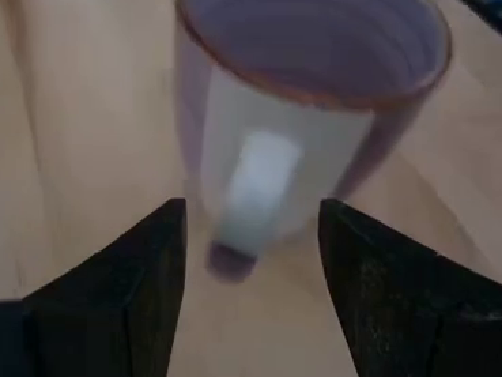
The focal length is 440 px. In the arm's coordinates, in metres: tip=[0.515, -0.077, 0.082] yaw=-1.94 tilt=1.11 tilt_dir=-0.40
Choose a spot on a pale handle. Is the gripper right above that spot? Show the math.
Pale handle: pixel (261, 181)
Spot straight below the gripper: (232, 344)
Error right in the image ≈ 0.001 m
Error up in the image ≈ 0.015 m
Image right, in the arm's axes = (cos(yaw), sin(yaw)) = (cos(-1.94), sin(-1.94)) = (-0.361, -0.933)
Image up, in the arm's axes = (-sin(yaw), cos(yaw)) = (0.933, -0.361)
Move = error right · image right + error up · image up = 0.001 · (-0.361, -0.933) + 0.015 · (0.933, -0.361) = (0.014, -0.006) m
Goal = tip + move = (0.515, -0.077) + (0.014, -0.006) = (0.529, -0.083) m
Distance to move = √(0.014² + (-0.006)²) = 0.015 m
Lined up (within 0.02 m)? 0.015 < 0.02, so yes
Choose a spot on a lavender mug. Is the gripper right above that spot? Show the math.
Lavender mug: pixel (348, 25)
Spot straight below the gripper: (232, 344)
Error right in the image ≈ 0.038 m
Error up in the image ≈ 0.090 m
Image right, in the arm's axes = (cos(yaw), sin(yaw)) = (cos(-1.94), sin(-1.94)) = (-0.361, -0.933)
Image up, in the arm's axes = (-sin(yaw), cos(yaw)) = (0.933, -0.361)
Move = error right · image right + error up · image up = 0.038 · (-0.361, -0.933) + 0.090 · (0.933, -0.361) = (0.070, -0.068) m
Goal = tip + move = (0.515, -0.077) + (0.070, -0.068) = (0.585, -0.145) m
Distance to move = √(0.070² + (-0.068)²) = 0.098 m
Lined up (within 0.02 m)? 0.098 ≥ 0.02, so no
